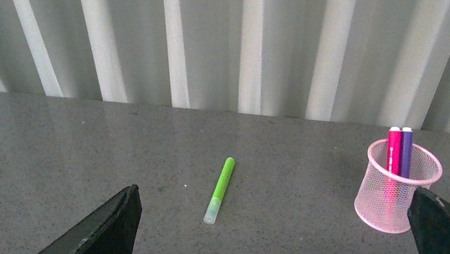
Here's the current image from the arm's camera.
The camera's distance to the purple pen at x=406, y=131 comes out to 455mm.
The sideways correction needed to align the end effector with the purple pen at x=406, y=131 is 218mm right.
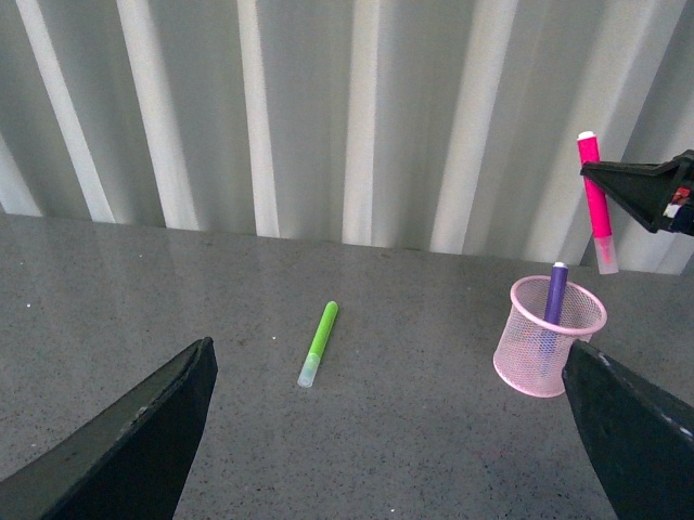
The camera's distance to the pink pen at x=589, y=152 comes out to 344mm.
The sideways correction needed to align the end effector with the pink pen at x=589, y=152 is 187mm right.
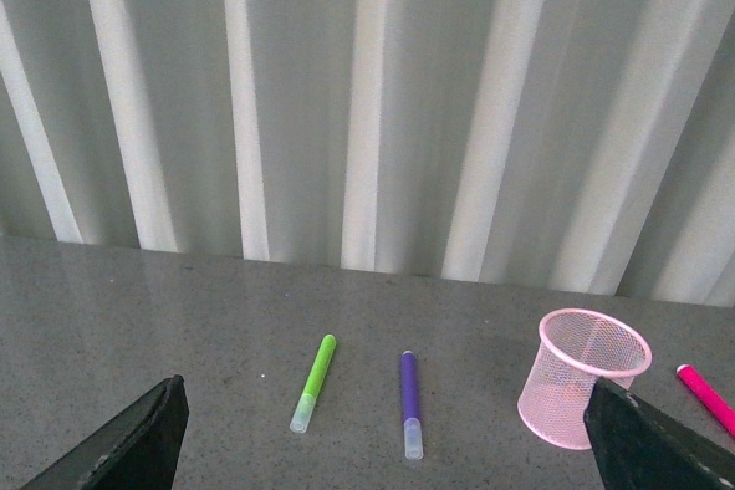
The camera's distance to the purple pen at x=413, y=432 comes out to 442mm.
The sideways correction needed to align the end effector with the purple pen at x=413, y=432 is 61mm right.
